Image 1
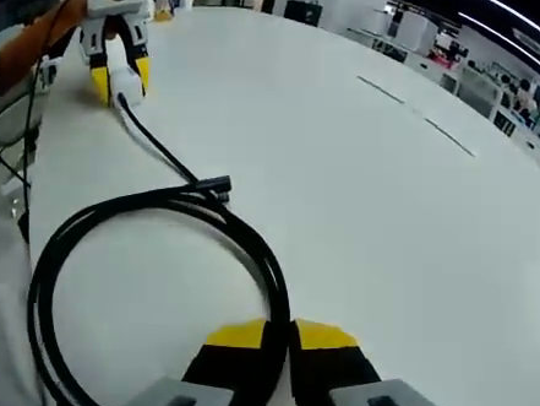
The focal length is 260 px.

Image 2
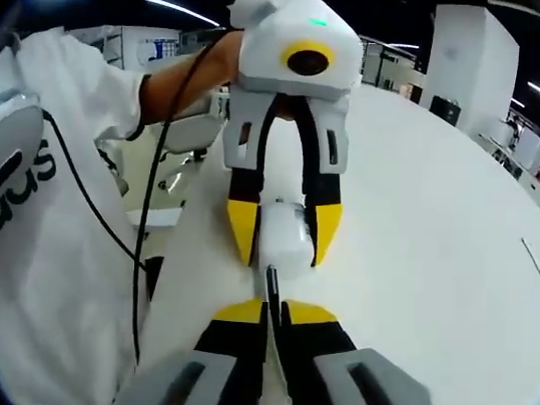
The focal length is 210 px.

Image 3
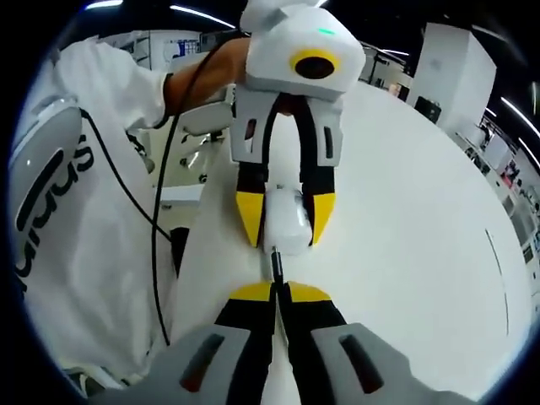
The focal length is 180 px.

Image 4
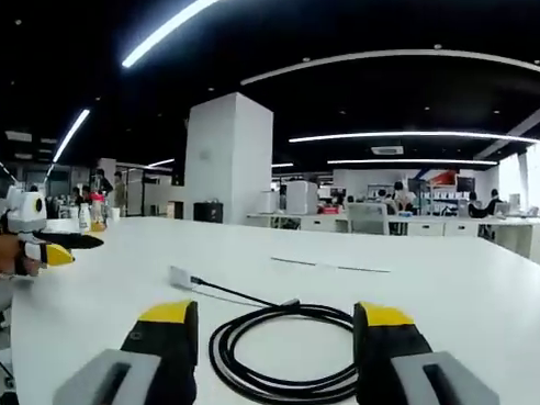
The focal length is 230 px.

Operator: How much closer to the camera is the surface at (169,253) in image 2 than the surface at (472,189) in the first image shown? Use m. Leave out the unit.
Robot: 0.108
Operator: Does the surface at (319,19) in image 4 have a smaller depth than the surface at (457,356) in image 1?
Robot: nope
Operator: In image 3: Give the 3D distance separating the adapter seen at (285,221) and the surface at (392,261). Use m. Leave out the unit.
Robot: 0.127
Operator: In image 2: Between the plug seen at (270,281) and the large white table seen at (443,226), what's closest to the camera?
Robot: plug
